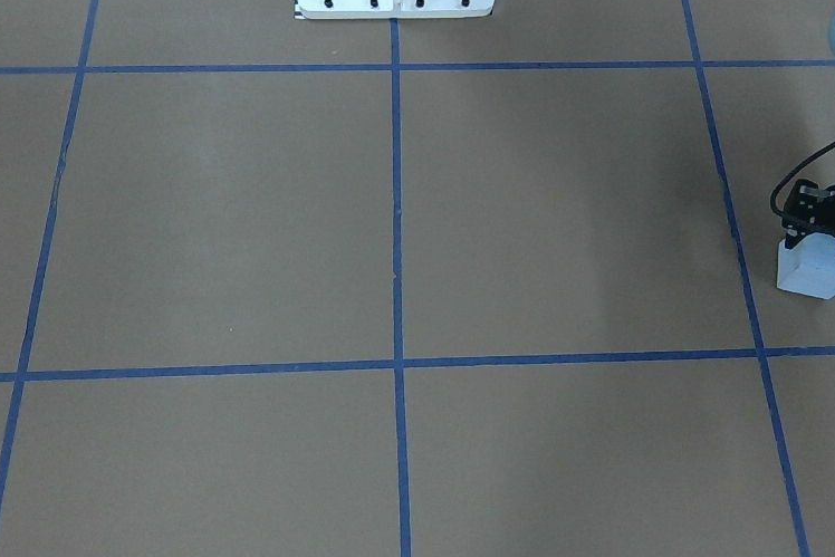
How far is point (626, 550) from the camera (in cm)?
76.6
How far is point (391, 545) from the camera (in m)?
0.757
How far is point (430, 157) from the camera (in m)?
0.947
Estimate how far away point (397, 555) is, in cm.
75.3
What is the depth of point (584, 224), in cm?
91.7
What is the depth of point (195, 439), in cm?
79.0
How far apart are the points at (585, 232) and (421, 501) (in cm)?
36.3
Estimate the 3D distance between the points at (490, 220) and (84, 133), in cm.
50.2
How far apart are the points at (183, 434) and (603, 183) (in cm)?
55.7
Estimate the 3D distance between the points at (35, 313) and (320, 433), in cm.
34.3
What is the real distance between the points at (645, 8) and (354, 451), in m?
0.711
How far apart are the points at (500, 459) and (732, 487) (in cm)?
24.2
